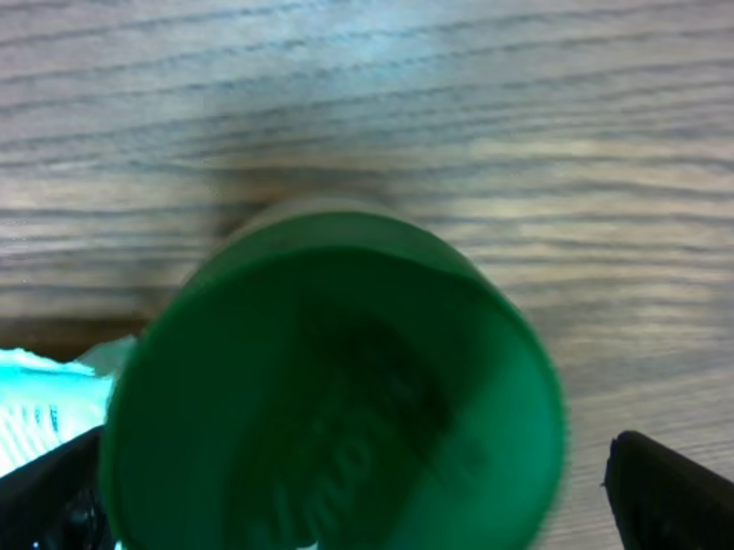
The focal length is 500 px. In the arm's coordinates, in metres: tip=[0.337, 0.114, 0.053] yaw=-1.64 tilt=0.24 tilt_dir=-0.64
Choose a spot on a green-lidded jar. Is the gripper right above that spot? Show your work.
Green-lidded jar: at (337, 420)
Spot straight below the gripper: (347, 342)
Error right in the image: about -0.008 m
Error up in the image: about 0.022 m, ignoring height (the point only appears below the landing spot because of the viewpoint)
Image right, in the arm's axes = (cos(yaw), sin(yaw)) = (cos(-1.64), sin(-1.64)) = (-0.069, -0.998)
Image up, in the arm's axes = (-sin(yaw), cos(yaw)) = (0.998, -0.069)
Move = error right * image right + error up * image up = -0.008 * (-0.069, -0.998) + 0.022 * (0.998, -0.069) = (0.023, 0.006) m
New position = tip + move = (0.337, 0.114) + (0.023, 0.006) = (0.360, 0.120) m
Distance to move = sqrt(0.023^2 + 0.006^2) = 0.024 m
Lined up (within 0.02 m)? 0.024 >= 0.02, so no
